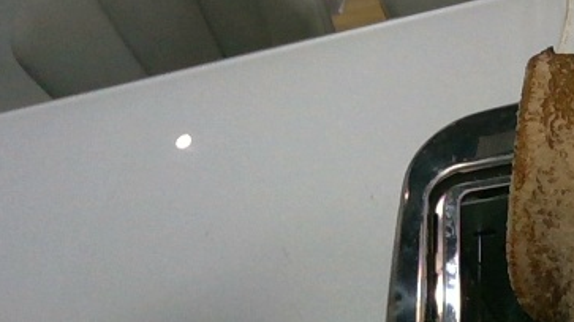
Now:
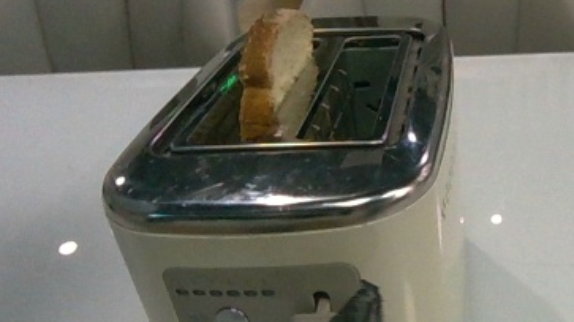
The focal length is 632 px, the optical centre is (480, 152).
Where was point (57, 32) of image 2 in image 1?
[118, 6]
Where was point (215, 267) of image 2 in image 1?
out of view
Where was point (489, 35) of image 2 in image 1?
out of view
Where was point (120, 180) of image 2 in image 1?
out of view
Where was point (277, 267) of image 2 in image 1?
out of view
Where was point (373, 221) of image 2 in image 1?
out of view
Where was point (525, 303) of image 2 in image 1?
out of view
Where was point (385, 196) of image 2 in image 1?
out of view
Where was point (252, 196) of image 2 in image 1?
out of view
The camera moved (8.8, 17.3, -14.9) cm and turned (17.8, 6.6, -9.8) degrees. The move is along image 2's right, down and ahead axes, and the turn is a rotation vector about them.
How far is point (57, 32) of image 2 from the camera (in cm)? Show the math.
Match in image 1: (118, 6)
Lens distortion: small
With the camera's turn undone = (118, 6) rotated by (-17.8, -6.6, 9.8) degrees = (46, 133)
Parallax in y = 133 - 32 = 101 px
Pixels from centre = 133 - 152 = -19 px
Depth = (focal length * move down - pixels from centre * move ahead) / parallax = (632 * 17.3 - (-19) * (-14.9)) / 101 = (10933.6 - 283.1) / 101 = 10650.5 / 101 = 105.5 cm
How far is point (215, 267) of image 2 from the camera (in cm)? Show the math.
Match in image 1: out of view, so can't triangulate
Estimated depth ~ 25.8 cm
